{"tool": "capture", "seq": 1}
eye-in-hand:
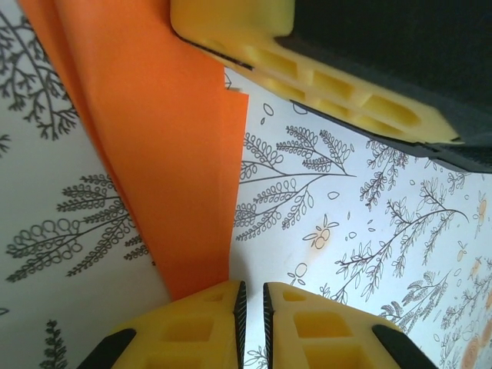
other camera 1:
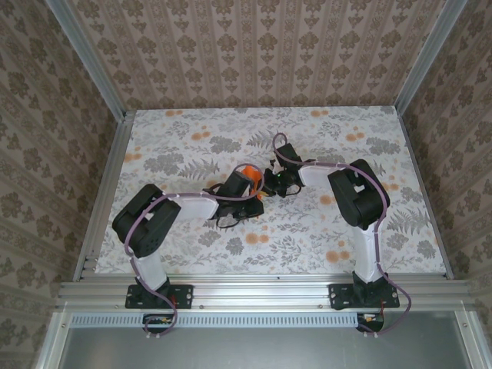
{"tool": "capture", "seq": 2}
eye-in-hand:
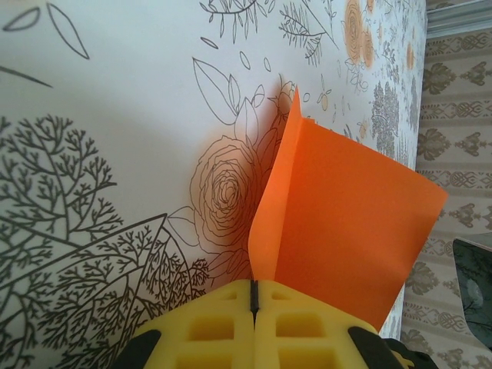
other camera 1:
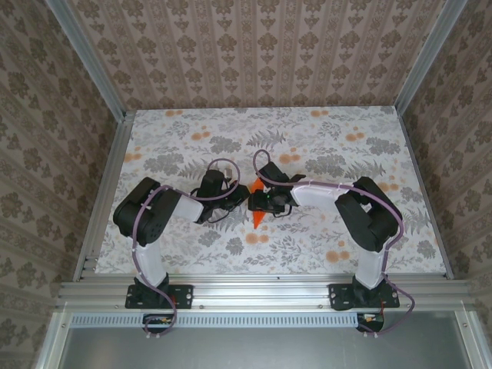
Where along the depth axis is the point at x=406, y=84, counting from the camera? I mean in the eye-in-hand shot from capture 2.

43.4cm

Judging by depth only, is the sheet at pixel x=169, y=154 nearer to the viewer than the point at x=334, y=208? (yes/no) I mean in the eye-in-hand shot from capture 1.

yes

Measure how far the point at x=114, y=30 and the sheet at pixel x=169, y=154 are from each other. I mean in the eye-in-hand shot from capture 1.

2.9cm

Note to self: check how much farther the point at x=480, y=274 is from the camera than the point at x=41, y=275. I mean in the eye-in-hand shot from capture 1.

17.4cm

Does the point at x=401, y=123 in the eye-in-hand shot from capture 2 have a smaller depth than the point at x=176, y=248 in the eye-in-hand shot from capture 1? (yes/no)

no

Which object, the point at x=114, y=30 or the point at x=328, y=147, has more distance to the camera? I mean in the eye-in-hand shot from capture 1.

the point at x=328, y=147

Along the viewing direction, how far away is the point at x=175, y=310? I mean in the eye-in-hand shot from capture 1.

7.1cm

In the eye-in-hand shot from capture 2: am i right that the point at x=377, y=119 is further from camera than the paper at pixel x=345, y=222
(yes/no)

yes

